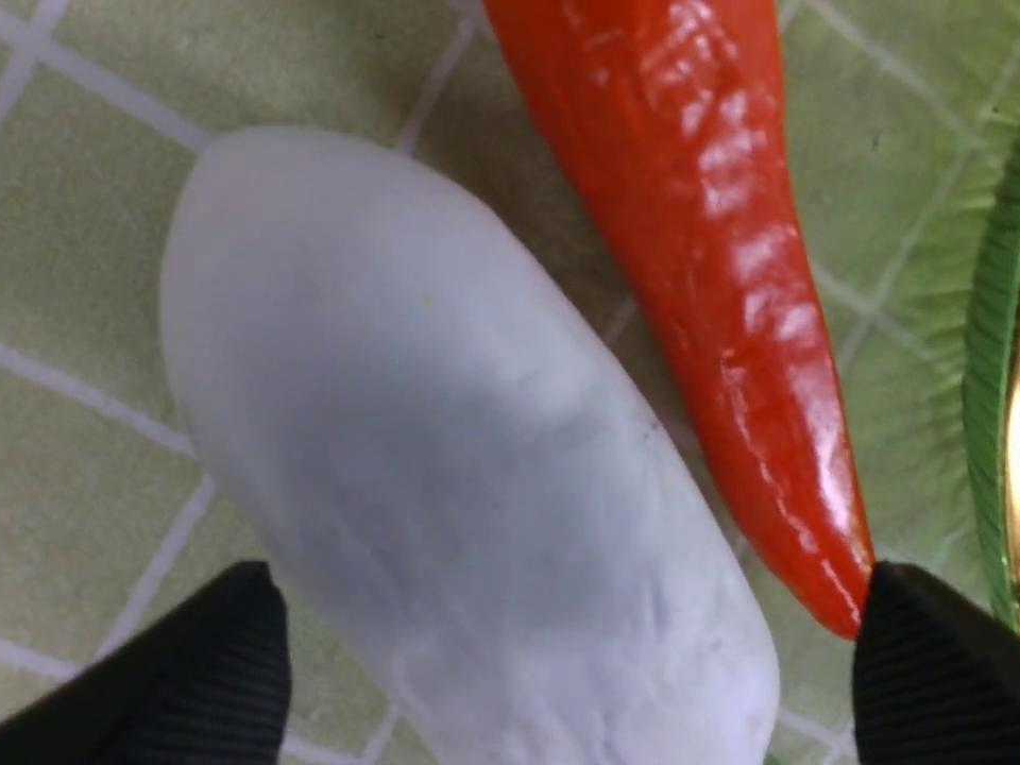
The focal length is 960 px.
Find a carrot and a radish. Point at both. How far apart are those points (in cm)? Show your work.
Carrot: pixel (712, 244), depth ~ 14.6 cm
Radish: pixel (423, 424), depth ~ 11.4 cm
Difference across the image ~ 4.7 cm
Depth difference = 14.6 - 11.4 = 3.2 cm
Total distance = sqrt(difference across the image**2 + depth difference**2) = sqrt(4.7**2 + 3.2**2) = 5.7 cm
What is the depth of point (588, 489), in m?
0.121
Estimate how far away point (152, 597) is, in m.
0.151
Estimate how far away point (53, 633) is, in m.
0.146
